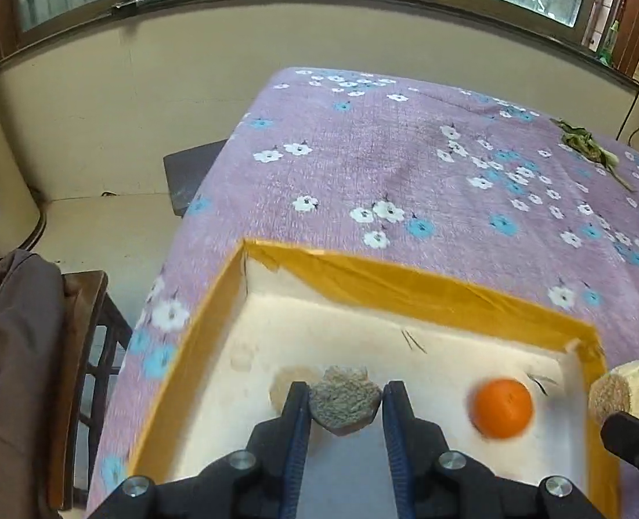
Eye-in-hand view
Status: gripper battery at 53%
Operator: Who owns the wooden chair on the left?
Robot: I can't tell who owns the chair from a photo.
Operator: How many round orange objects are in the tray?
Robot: There is one round orange object in the tray.
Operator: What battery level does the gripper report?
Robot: 53%
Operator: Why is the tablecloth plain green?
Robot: It isn't plain green; it's purple with white and blue flowers.
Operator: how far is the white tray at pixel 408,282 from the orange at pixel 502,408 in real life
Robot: 8.5 cm
